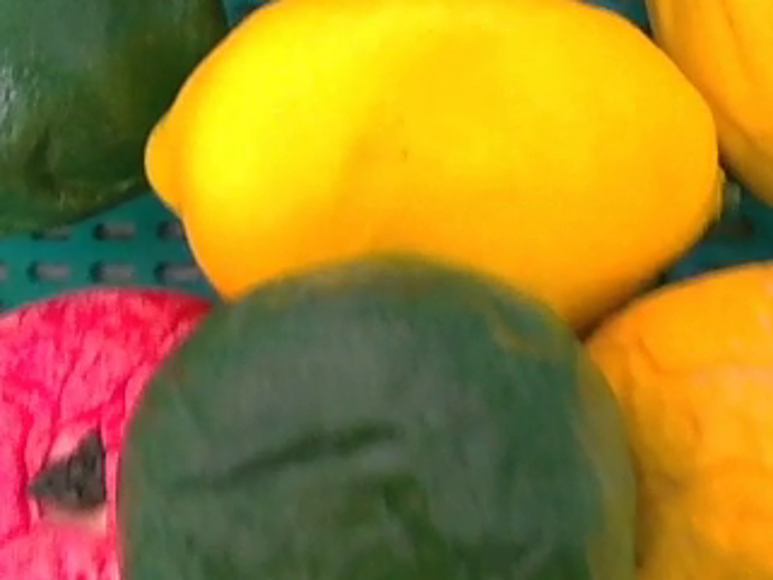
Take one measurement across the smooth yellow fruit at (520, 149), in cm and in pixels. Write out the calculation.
Real size ≈ 8.4 cm
Endpoints: (162, 122), (716, 164)
Size in the image = √((716 - 162)² + (164 - 122)²) = 556 px
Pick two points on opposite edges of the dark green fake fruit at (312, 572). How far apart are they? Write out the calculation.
Real size ≈ 5.3 cm
Endpoints: (124, 572), (632, 572)
Size in the image = 632 - 124 = 508 px
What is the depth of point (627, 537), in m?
0.10
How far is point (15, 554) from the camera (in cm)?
13.6
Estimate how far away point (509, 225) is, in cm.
12.9
